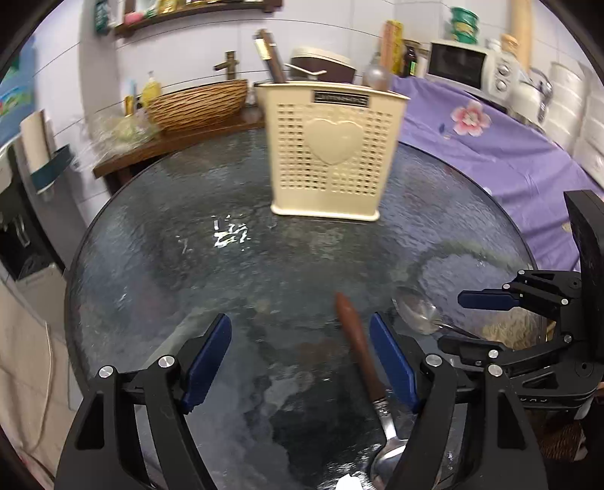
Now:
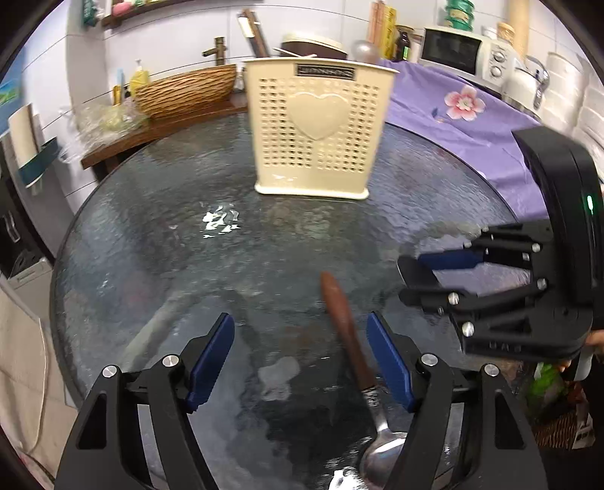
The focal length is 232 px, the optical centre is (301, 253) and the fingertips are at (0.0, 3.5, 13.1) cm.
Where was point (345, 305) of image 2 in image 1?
[359, 323]
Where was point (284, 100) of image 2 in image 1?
[302, 126]
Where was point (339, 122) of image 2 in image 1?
[354, 148]
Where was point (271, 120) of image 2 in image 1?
[288, 145]
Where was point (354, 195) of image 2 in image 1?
[366, 217]
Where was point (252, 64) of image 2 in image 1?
[271, 89]
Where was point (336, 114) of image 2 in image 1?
[351, 140]
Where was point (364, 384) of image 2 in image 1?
[375, 396]
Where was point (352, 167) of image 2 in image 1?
[364, 190]
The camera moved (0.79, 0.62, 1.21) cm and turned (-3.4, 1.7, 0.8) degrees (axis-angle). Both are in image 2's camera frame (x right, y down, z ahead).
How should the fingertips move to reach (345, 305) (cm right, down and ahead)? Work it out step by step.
Same point in image 1: (359, 323)
Lens distortion: small
Corrected for the turn = (359, 323) rotated by (3.4, -1.7, -0.8) degrees = (352, 307)
Parallax in x = 352 − 345 = 7 px, too small to triangulate
Depth ≈ 15.9 cm
Right of the camera = (x − centre x) × depth / focal length = (345 − 301) × 15.9 / 232 = 3.0 cm
Down from the camera = (y − centre y) × depth / focal length = (305 − 253) × 15.9 / 232 = 3.6 cm
Offset = (right, down, depth) − fingertips = (3.0, 3.6, 15.9) − (0.0, 3.5, 13.1) = (3.0, 0.1, 2.8) cm
Between the fingers? no
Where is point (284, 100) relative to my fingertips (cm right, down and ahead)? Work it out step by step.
Same point in image 1: (302, 126)
Lens distortion: too large to triangulate
Depth ≈ 18.1 cm
Right of the camera ≈ -1.6 cm
Down from the camera ≈ -14.2 cm
Offset = (right, down, depth) − fingertips = (-1.6, -14.2, 18.1) − (0.0, 3.5, 13.1) = (-1.6, -17.7, 5.0) cm
Between the fingers? no
